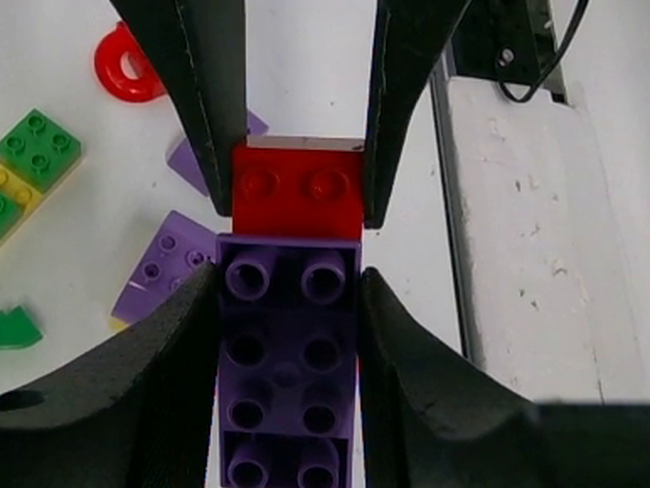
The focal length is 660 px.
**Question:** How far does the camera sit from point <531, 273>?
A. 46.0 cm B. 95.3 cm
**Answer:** A. 46.0 cm

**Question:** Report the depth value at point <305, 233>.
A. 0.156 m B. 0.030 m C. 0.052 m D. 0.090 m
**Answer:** A. 0.156 m

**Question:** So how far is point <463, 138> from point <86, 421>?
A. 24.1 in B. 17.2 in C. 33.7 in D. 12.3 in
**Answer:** B. 17.2 in

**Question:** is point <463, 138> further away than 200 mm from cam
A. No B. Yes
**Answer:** B. Yes

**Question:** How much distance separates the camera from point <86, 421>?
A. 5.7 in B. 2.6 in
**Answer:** B. 2.6 in

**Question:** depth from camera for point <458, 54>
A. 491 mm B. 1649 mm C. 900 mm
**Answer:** A. 491 mm

